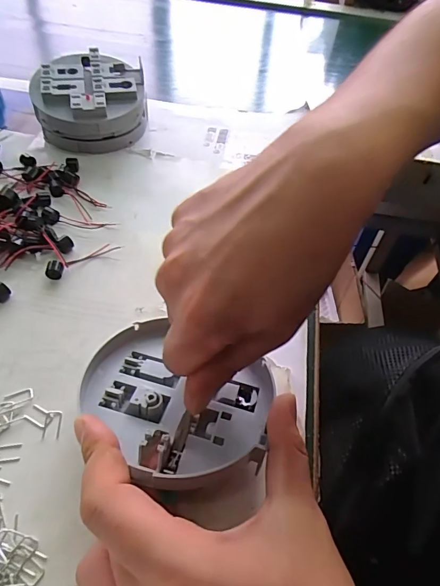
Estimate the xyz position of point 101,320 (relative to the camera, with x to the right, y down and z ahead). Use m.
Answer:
(-0.082, 0.019, 0.283)

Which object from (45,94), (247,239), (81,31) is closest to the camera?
(247,239)

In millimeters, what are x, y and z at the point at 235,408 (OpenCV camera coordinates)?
(8, 64, 228)

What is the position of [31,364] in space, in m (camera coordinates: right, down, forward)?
(-0.119, 0.045, 0.258)

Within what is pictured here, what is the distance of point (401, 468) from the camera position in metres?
0.324

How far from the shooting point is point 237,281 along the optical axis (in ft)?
0.572

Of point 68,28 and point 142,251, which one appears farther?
point 68,28

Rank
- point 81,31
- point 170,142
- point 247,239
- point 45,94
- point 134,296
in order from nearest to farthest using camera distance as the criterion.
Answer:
1. point 247,239
2. point 134,296
3. point 45,94
4. point 170,142
5. point 81,31

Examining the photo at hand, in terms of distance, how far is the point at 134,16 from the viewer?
0.807 metres

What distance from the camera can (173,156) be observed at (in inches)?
15.84

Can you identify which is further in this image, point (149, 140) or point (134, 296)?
point (149, 140)

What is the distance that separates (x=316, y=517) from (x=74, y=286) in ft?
0.711

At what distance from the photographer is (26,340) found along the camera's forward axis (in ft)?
0.881

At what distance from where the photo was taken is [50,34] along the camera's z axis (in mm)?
885

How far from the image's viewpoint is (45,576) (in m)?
0.192

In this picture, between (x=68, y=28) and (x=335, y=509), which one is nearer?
(x=335, y=509)

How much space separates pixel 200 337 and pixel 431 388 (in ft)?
0.855

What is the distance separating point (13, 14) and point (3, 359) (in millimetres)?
899

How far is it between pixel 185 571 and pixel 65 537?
3.83 inches

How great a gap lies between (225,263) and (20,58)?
1.062 m

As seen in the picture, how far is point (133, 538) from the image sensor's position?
144 mm

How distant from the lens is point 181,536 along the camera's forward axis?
0.146m

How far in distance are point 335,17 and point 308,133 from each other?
72.0 cm
